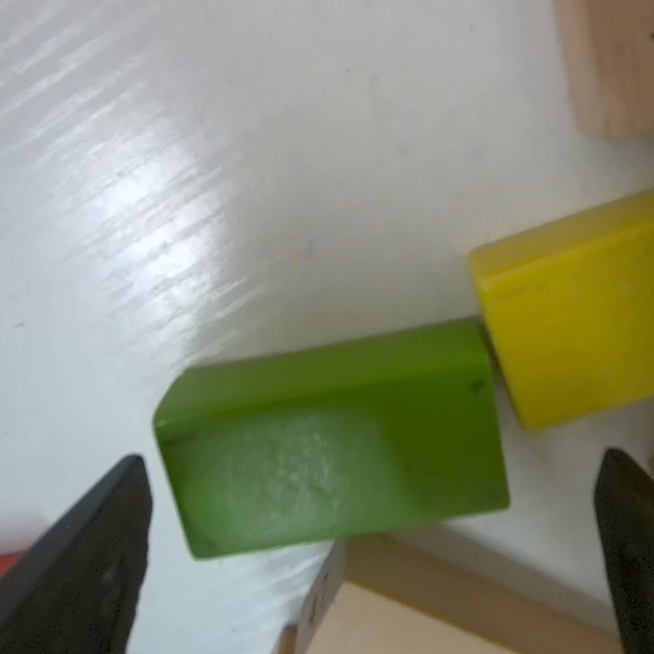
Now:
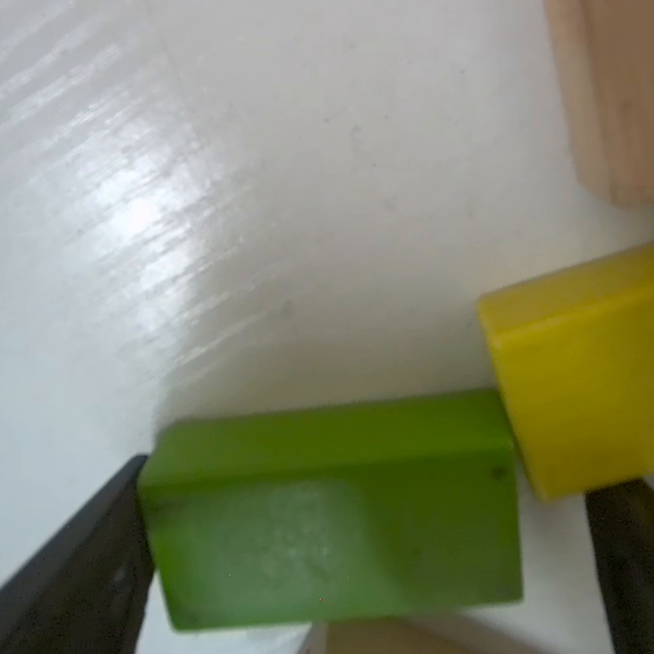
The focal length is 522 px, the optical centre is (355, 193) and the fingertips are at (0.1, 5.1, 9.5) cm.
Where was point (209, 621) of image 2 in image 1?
[225, 547]
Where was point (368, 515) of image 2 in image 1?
[364, 434]
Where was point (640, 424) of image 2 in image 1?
[614, 358]
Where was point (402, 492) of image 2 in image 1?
[396, 411]
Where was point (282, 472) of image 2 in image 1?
[287, 400]
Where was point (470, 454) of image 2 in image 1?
[456, 370]
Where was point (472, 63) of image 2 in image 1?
[480, 19]
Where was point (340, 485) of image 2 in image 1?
[338, 410]
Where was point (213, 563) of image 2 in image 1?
[225, 491]
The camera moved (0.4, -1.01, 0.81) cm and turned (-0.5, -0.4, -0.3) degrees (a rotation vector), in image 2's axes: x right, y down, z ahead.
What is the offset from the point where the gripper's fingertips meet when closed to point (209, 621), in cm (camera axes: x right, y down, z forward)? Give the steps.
Same point in image 1: (225, 547)
Lens distortion: small
With the camera's turn undone = (225, 547) rotated by (0.5, 0.4, 0.3) degrees = (228, 539)
Shift in y = 539 − 621 = -82 px
Pixels from centre = 539 − 193 = 346 px
Depth = (focal length × move down − pixels from centre × move ahead) ÷ shift = (522 × (-1.01) − 346 × 0.81) ÷ (-82) = (-527.22 − 280.26) ÷ (-82) = -807.48 ÷ (-82) = 9.8 cm
Right of the camera ≈ -2.8 cm
Down from the camera ≈ 7.6 cm
From the fingertips = (right, down, depth) − fingertips = (-2.8, 7.6, 9.8) − (0.1, 5.1, 9.5) = (-2.9, 2.5, 0.3) cm
Between the fingers? no
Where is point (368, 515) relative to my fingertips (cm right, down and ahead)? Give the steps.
Same point in image 1: (364, 434)
Lens distortion: small
With the camera's turn undone = (364, 434) rotated by (0.5, 0.4, 0.3) degrees = (366, 429)
Shift in y = 429 − 515 = -86 px
Pixels from centre = 429 − 193 = 236 px
Depth = (focal length × move down − pixels from centre × move ahead) ÷ shift = (522 × (-1.01) − 236 × 0.81) ÷ (-86) = (-527.22 − 191.16) ÷ (-86) = -718.38 ÷ (-86) = 8.4 cm
Right of the camera ≈ 0.2 cm
Down from the camera ≈ 4.8 cm
From the fingertips = (right, down, depth) − fingertips = (0.2, 4.8, 8.4) − (0.1, 5.1, 9.5) = (0.1, -0.3, -1.1) cm
Between the fingers? yes
